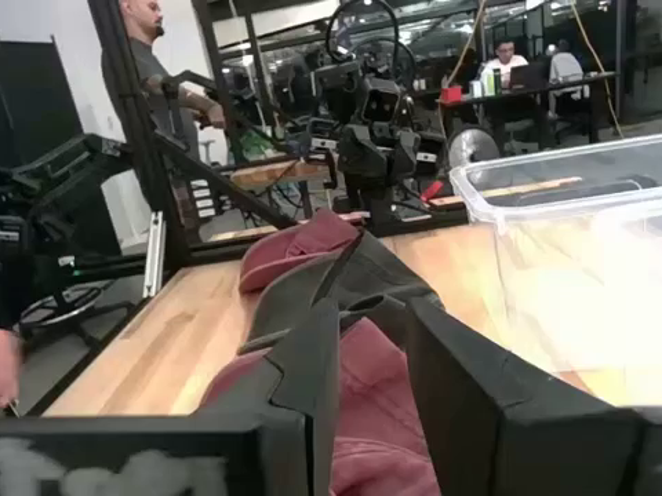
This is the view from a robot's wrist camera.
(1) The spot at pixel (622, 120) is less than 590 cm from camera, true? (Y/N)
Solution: Y.
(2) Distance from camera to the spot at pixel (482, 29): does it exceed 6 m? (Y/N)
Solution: N.
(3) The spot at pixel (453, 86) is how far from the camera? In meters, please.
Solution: 4.440 m.
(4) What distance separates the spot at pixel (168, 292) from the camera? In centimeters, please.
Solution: 70.1 cm.
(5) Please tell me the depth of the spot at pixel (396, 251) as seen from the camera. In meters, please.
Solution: 0.686 m.
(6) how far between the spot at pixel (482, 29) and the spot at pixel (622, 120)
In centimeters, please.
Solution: 174.6 cm.
